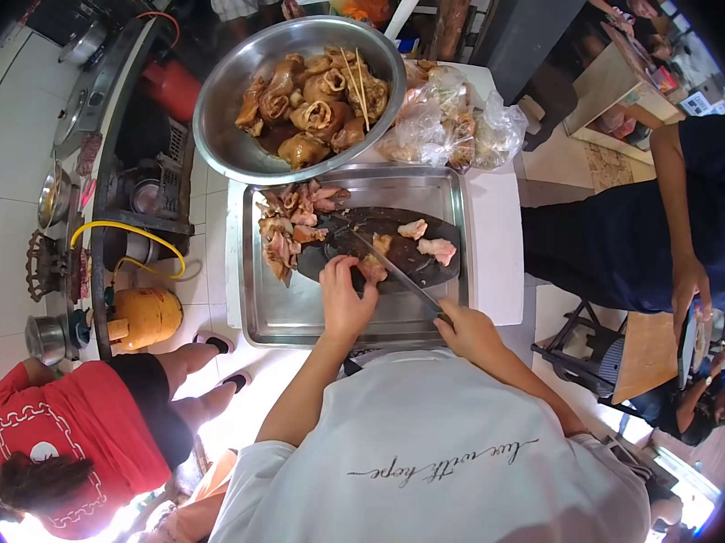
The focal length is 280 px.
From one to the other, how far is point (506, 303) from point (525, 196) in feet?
3.417

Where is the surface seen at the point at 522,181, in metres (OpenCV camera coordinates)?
(0.879, -0.498, 1.286)

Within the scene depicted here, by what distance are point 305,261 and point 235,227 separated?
169mm

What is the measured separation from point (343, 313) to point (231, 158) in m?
0.379

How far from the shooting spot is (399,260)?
0.491 metres

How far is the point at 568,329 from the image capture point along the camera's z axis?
111.6 cm

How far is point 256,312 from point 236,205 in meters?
0.221

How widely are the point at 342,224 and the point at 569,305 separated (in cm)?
148.2

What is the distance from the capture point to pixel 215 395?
3.241 feet

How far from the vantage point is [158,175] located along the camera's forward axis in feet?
3.662

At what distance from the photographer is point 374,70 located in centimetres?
46.4

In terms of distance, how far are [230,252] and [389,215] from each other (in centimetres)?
32.4

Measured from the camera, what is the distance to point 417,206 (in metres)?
0.506

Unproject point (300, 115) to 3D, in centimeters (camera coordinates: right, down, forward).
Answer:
(-10.6, -27.8, 42.5)

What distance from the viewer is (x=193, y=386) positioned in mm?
1018

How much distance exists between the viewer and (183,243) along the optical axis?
128.6 centimetres

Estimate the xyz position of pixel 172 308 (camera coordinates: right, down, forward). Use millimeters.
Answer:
(-1002, 189, 1207)

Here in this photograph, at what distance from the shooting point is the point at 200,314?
130.6cm
